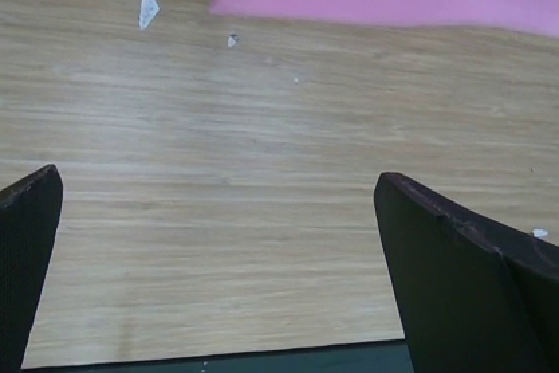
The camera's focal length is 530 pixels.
[request] If this picture were projected onto a translucent screen, which side would the small white scrap seen at (148,3) be on for someone watching from behind it: right or left?
[reply] right
[request] Which way should the small white scrap seen at (148,3) be pushed to move it toward the nearest side edge of the photo, left or right?
[reply] left
